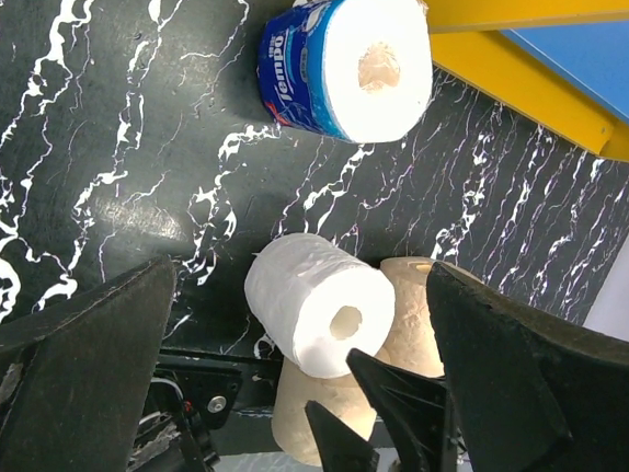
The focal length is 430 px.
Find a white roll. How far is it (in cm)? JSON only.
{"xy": [323, 304], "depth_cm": 36.1}
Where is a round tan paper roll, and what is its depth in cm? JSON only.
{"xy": [411, 345], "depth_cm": 46.4}
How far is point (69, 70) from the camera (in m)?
0.309
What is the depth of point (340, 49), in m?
0.290
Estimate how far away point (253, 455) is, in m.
0.516
